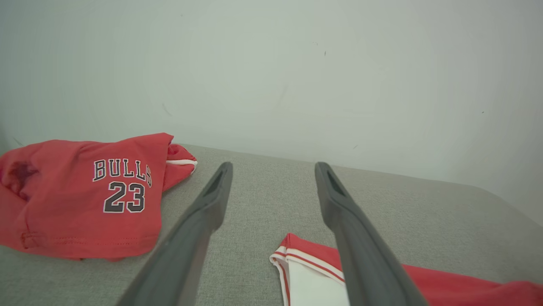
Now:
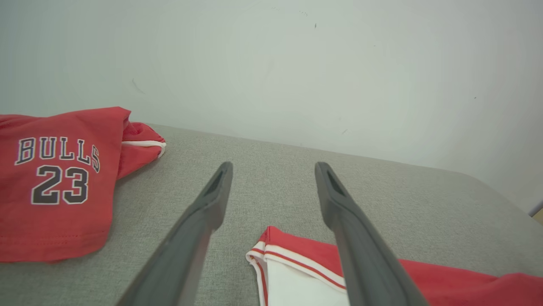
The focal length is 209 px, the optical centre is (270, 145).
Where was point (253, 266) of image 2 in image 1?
[276, 266]
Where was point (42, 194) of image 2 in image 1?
[112, 204]
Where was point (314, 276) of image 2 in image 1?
[328, 276]
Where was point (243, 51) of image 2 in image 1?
[260, 77]
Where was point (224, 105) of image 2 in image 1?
[243, 125]
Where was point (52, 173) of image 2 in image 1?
[119, 188]
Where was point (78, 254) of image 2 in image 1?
[137, 253]
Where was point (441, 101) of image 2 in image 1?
[450, 117]
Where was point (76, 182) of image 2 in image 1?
[136, 195]
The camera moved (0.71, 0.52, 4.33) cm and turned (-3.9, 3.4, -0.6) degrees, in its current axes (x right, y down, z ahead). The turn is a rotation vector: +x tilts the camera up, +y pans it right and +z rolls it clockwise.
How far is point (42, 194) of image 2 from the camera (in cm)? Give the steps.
Same point in image 1: (112, 204)
Lens distortion: too large to triangulate
Estimated depth ≈ 15.2 cm
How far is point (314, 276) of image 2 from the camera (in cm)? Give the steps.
Same point in image 1: (328, 276)
Lens distortion: small
Corrected for the turn = (328, 276) rotated by (3.9, -3.4, 0.6) degrees = (312, 256)
Shift in y = 256 − 276 = -20 px
Pixels from centre = 256 − 145 = 111 px
Depth = (focal length × move down − pixels from centre × move ahead) / shift = (209 × 0.52 − 111 × 4.33) / (-20) = (108.68 − 480.63) / (-20) = -371.95 / (-20) = 18.6 cm
